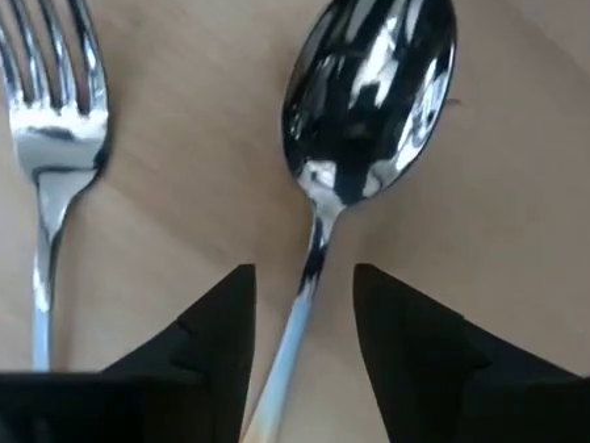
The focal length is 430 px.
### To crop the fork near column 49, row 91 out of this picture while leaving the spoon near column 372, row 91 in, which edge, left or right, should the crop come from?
left

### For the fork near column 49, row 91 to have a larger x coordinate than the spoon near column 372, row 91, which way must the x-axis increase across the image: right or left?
left

